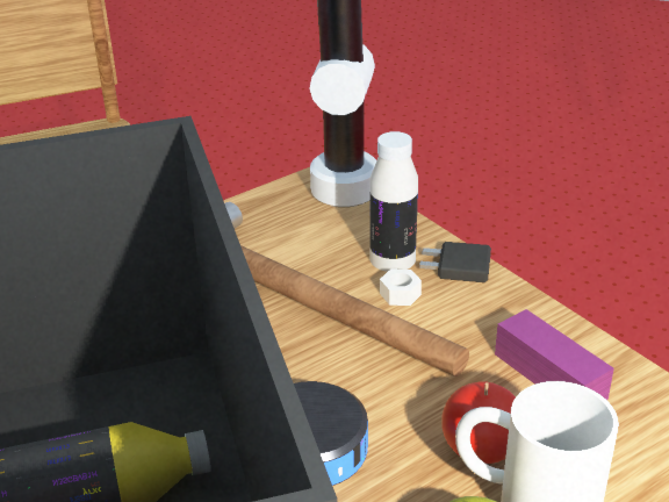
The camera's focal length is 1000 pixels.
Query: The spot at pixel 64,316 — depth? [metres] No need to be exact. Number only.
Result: 0.78
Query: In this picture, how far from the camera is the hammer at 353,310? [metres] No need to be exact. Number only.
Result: 0.85
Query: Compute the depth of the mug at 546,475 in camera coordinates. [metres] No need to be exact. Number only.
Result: 0.63
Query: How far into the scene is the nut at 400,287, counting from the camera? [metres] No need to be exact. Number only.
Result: 0.89
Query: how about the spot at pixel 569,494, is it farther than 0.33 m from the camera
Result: Yes
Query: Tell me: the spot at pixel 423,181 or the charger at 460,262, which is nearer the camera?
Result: charger at 460,262
